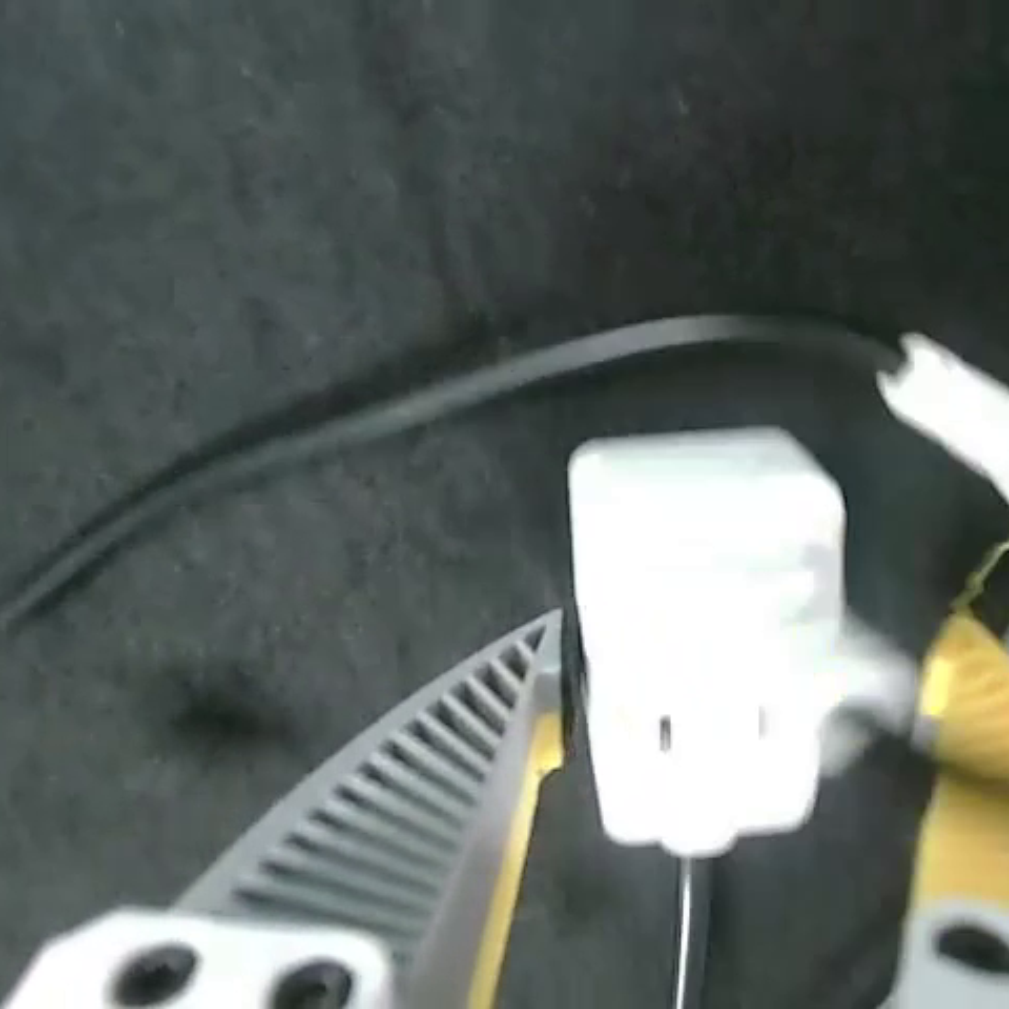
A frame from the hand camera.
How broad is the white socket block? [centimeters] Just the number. 2.8
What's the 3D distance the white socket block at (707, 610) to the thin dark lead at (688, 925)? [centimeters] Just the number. 7.5
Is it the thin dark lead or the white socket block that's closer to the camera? white socket block
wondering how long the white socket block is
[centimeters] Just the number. 4.9
